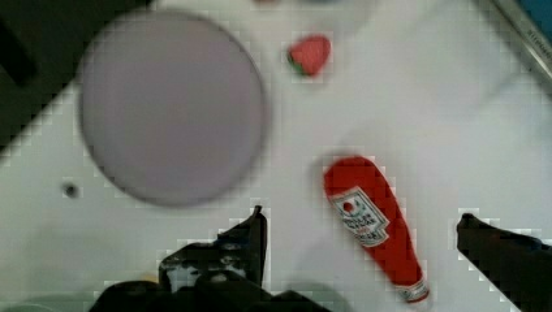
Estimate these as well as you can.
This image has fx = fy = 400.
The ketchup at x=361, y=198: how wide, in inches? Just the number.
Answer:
2.2
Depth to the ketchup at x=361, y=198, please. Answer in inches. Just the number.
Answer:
18.2
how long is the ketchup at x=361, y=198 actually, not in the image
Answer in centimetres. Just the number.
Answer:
19.9
